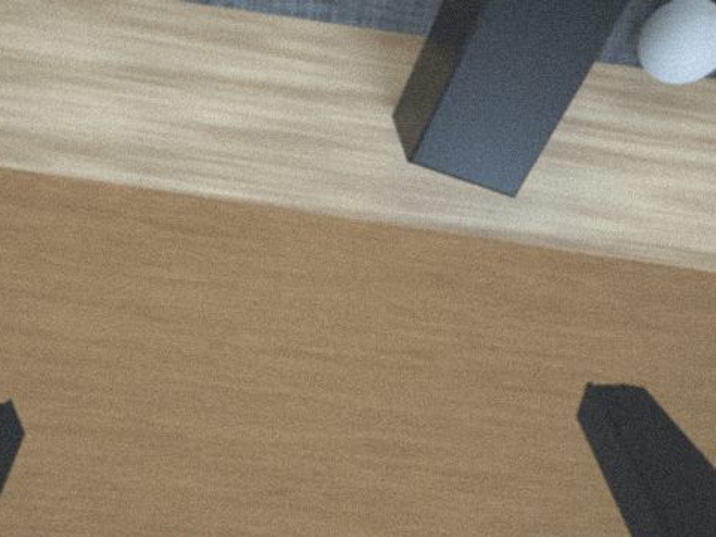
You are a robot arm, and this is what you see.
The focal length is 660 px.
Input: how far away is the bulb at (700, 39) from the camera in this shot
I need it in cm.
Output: 20.3 centimetres
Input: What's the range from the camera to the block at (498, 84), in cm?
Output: 18.9 centimetres
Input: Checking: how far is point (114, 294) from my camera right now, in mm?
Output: 1206 millimetres
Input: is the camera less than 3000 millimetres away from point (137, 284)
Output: yes
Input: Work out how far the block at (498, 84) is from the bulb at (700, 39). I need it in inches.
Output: 2.6 inches
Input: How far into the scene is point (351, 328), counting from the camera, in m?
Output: 1.296 metres
